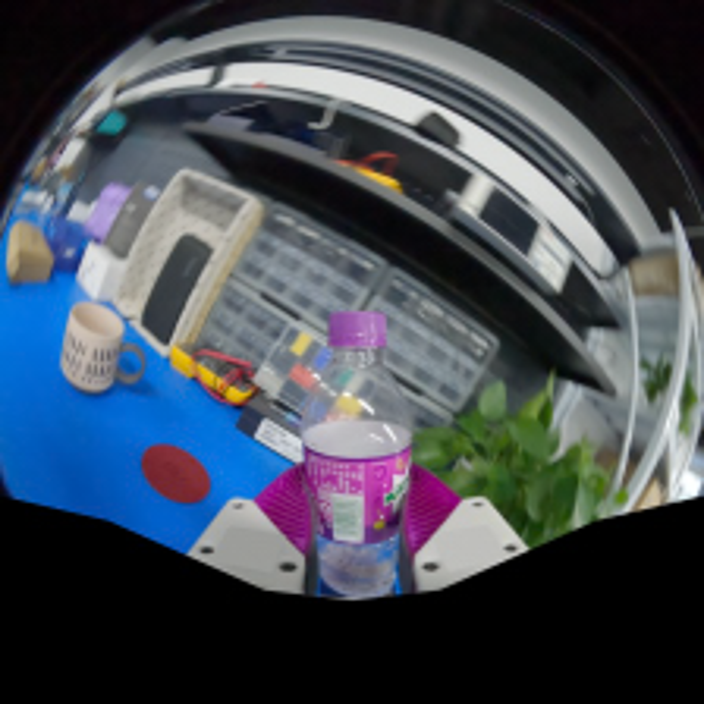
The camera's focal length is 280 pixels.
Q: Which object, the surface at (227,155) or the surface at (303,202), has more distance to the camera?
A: The surface at (303,202)
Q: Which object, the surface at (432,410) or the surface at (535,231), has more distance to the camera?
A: The surface at (432,410)
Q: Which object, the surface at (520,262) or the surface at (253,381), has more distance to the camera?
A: The surface at (253,381)
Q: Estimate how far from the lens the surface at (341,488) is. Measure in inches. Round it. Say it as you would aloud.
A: Four inches
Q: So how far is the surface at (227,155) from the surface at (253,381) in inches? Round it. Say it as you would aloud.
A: Twenty-two inches
